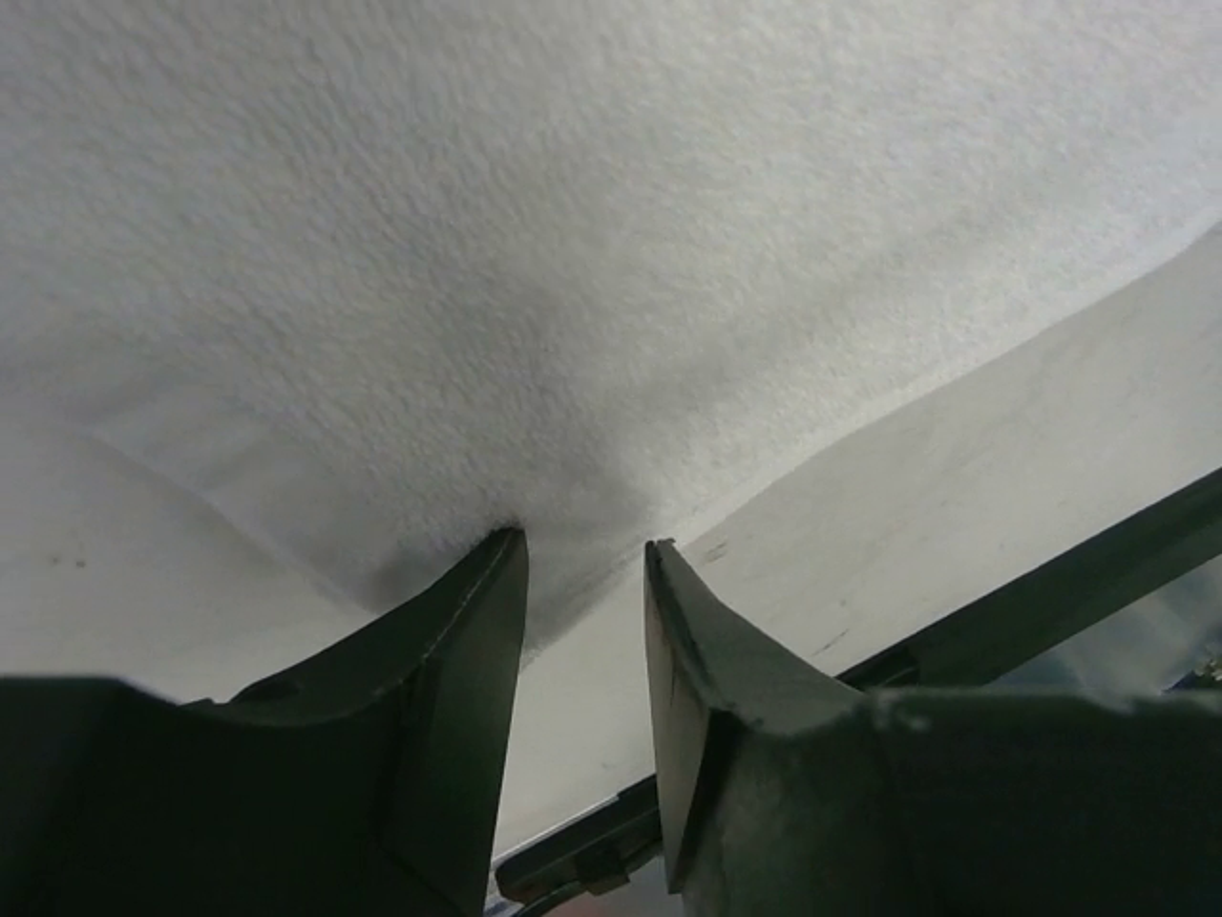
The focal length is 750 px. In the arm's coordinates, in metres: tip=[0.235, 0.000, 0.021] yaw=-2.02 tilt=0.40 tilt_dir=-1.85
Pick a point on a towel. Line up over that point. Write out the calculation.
Towel: pixel (405, 277)
Spot straight below the gripper: (571, 532)
Gap right in the image ~ -0.021 m
Gap up in the image ~ 0.061 m
Image right, in the arm's axes = (cos(yaw), sin(yaw)) = (cos(-2.02), sin(-2.02)) = (-0.434, -0.901)
Image up, in the arm's axes = (-sin(yaw), cos(yaw)) = (0.901, -0.434)
Move = gap right * image right + gap up * image up = -0.021 * (-0.434, -0.901) + 0.061 * (0.901, -0.434) = (0.064, -0.008) m
Target = tip + move = (0.235, 0.000) + (0.064, -0.008) = (0.299, -0.008) m
Length of the move = sqrt(0.064**2 + (-0.008)**2) = 0.064 m
Lined up before the move (within 0.02 m)? 0.064 >= 0.02, so no
